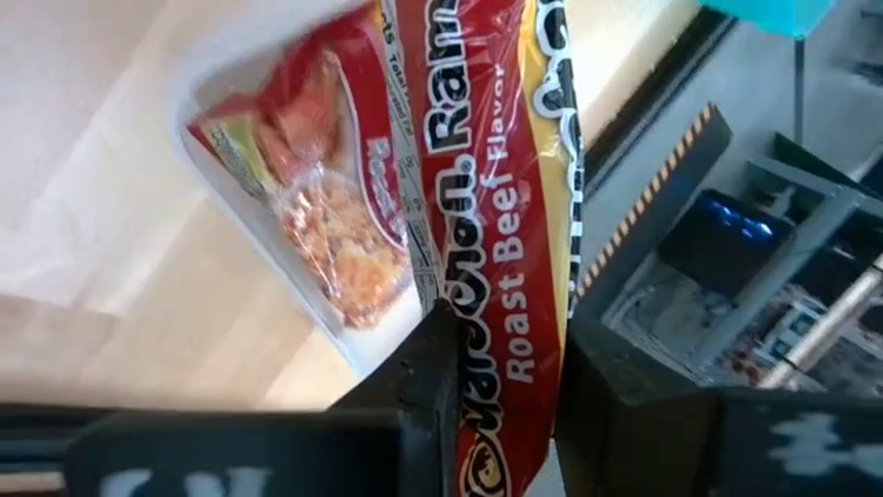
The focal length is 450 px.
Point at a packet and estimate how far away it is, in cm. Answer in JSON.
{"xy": [479, 69], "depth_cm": 7.9}
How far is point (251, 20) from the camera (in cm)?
16.5
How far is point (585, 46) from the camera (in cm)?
26.3
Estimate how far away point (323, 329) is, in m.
0.273
